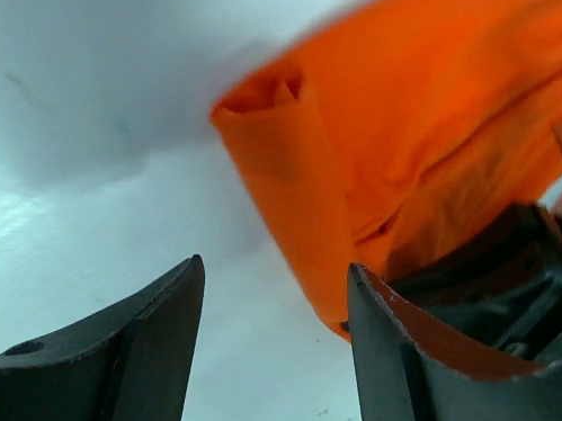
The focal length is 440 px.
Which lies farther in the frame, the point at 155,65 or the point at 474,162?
the point at 474,162

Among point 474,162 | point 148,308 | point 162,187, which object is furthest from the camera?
point 474,162

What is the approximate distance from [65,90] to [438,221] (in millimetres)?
226

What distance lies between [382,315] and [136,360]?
2.06 inches

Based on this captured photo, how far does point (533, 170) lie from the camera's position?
0.308 meters

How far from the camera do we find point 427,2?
0.200 meters

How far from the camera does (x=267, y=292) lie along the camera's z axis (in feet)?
0.816

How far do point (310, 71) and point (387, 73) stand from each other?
0.139 ft

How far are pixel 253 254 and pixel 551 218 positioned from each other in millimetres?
161

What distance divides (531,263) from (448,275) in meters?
0.046

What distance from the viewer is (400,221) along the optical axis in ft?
0.866

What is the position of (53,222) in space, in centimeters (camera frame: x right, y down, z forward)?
(-8.9, 0.5, 17.3)

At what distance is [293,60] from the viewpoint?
18.7 cm

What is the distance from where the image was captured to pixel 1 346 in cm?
18.6

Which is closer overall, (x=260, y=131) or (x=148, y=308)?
(x=148, y=308)

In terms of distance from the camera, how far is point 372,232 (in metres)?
0.257

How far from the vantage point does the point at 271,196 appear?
0.647ft

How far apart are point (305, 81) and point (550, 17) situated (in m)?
0.156

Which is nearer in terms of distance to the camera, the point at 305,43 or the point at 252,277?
the point at 305,43

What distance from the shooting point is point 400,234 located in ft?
0.892

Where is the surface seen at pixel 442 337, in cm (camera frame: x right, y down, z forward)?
(3.2, 2.5, 8.5)

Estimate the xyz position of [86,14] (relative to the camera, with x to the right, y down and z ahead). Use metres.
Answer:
(-0.064, -0.065, 0.148)

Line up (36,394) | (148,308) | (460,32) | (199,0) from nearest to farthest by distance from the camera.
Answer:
(36,394) < (148,308) < (199,0) < (460,32)
